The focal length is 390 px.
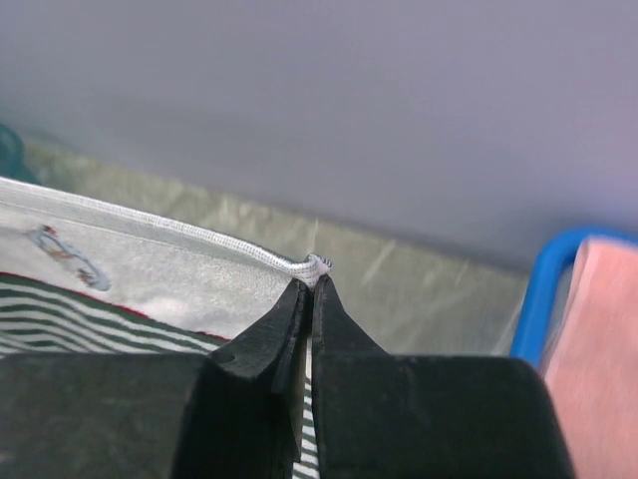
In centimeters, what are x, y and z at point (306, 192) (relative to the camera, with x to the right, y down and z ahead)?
(-2.2, -4.8, 41.0)

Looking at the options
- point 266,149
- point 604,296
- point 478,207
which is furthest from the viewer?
point 266,149

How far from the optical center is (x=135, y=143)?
0.45 m

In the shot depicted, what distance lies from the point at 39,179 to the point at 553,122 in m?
0.61

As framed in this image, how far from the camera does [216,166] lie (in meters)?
0.43

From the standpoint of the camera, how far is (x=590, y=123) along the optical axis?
0.21 m

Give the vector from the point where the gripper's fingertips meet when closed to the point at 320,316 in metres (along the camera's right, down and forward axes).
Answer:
(0.004, 0.002, -0.049)

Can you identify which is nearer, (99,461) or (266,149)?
(99,461)

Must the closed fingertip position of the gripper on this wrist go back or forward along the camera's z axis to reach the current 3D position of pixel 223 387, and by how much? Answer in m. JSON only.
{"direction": "back", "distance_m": 0.110}

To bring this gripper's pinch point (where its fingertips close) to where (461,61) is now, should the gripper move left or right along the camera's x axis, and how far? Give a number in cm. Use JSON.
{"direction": "right", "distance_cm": 7.4}

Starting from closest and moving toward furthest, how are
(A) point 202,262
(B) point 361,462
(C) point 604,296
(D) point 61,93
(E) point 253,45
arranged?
1. (B) point 361,462
2. (A) point 202,262
3. (E) point 253,45
4. (C) point 604,296
5. (D) point 61,93

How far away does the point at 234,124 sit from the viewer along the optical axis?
0.34 m

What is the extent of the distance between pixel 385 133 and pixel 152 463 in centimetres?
26.9

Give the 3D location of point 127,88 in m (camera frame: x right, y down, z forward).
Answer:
(-0.176, -0.131, 0.342)

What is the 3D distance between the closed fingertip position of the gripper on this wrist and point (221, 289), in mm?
44

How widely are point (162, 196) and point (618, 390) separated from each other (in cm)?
49.6

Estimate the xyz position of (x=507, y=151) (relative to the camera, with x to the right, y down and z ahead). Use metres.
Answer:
(0.116, -0.055, 0.250)

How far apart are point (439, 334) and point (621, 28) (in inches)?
11.62

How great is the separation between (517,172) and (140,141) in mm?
384

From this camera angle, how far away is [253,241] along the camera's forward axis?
458 mm

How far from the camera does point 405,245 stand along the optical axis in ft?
1.42

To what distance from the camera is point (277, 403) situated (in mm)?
53

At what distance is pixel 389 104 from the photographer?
24.8 centimetres

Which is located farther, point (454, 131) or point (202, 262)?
point (454, 131)

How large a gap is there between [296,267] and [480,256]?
1.031ft

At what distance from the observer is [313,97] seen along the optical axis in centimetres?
26.7

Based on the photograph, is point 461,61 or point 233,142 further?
point 233,142
